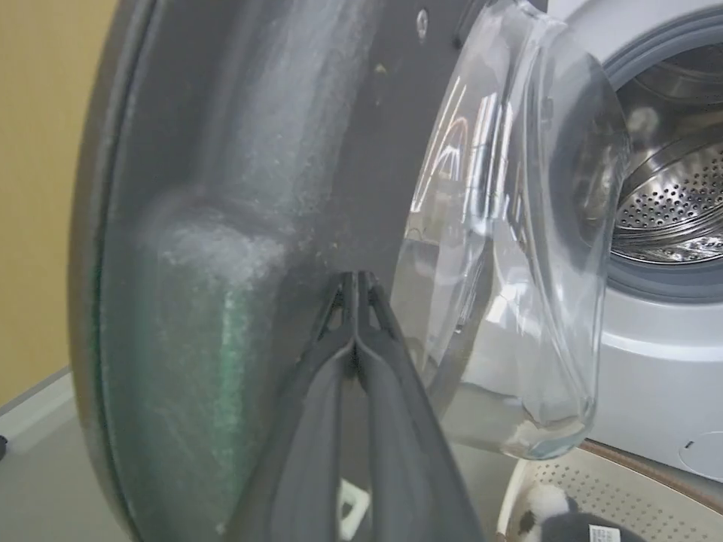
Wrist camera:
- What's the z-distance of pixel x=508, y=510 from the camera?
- 40.2 centimeters
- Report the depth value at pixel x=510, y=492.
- 41.8 centimeters
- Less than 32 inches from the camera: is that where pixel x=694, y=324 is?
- yes
